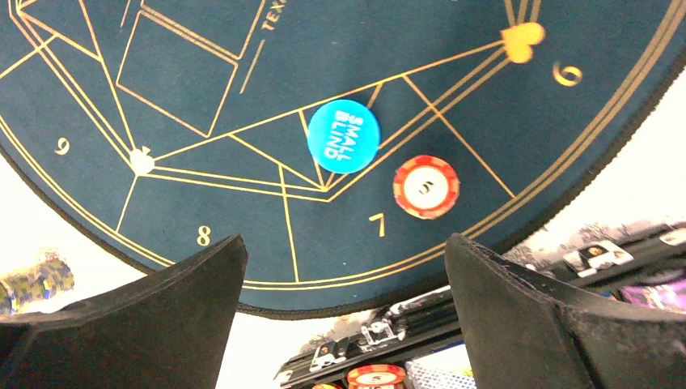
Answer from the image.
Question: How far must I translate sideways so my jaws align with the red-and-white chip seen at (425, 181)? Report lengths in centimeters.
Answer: 5.1 cm to the right

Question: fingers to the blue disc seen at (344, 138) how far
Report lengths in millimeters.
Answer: around 108 mm

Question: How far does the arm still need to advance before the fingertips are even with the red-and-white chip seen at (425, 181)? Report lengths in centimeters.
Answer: around 7.0 cm

